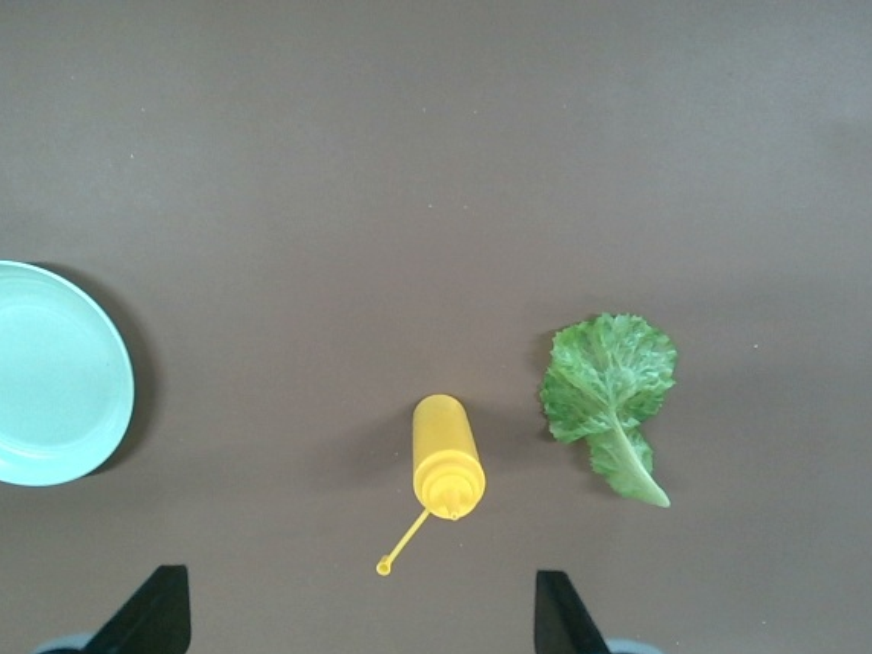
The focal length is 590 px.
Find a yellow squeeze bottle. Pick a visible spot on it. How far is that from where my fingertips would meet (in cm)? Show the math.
Where the fingertips would meet: at (367, 583), depth ~ 16.4 cm
Yellow squeeze bottle: at (447, 456), depth ~ 39.1 cm
Ahead = object depth - fingertip depth = 39.1 - 16.4 = 22.7 cm
Right of the fingertips ~ 3.8 cm
Down from the fingertips ~ -0.1 cm
Straight-line distance = sqrt(ahead**2 + right**2 + down**2) = sqrt(22.7**2 + 3.8**2 + (-0.1)**2) = 23.0 cm
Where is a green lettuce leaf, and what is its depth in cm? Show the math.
Location: (609, 387)
Edge pixels: (603, 478), (610, 314)
Apparent size = sqrt((610 - 603)**2 + (478 - 314)**2) = 164 px
Real size ~ 14.4 cm
Distance = focal length * real size / apparent size = 590 * 14.4 / 164 = 51.8 cm
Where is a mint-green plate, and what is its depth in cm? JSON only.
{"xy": [19, 372], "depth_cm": 51.5}
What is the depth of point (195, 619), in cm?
58.4
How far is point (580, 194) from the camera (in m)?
0.475
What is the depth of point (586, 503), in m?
0.546
